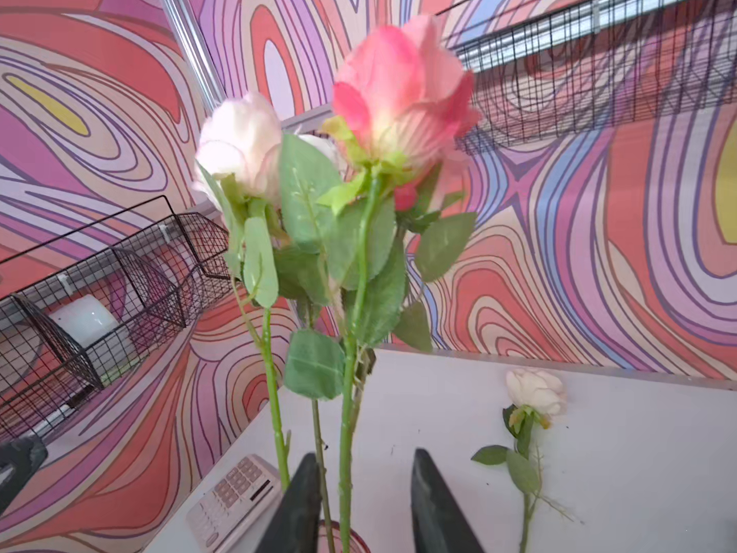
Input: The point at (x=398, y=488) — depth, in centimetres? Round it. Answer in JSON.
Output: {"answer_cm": 47}
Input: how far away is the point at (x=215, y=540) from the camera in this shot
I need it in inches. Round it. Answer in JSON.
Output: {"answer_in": 18}
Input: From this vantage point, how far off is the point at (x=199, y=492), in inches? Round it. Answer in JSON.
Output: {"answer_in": 22}
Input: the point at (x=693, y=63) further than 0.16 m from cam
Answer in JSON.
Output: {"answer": true}
